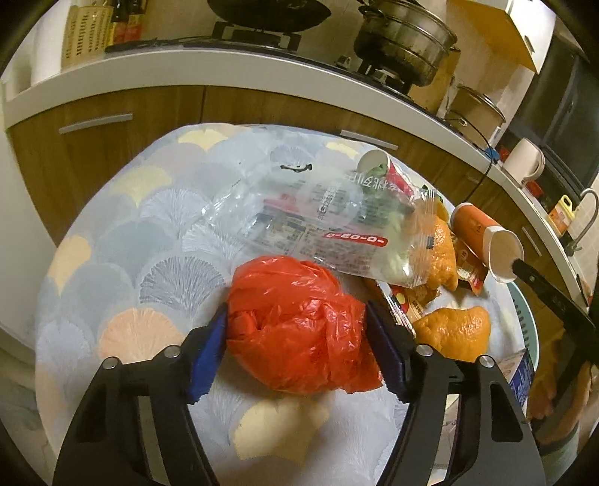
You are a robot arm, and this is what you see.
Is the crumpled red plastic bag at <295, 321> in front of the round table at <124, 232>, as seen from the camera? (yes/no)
Yes.
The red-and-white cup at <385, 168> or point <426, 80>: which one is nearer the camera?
red-and-white cup at <385, 168>
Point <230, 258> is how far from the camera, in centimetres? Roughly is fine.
15
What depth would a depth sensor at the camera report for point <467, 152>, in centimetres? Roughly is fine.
46
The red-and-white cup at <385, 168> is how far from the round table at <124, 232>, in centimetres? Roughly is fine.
25
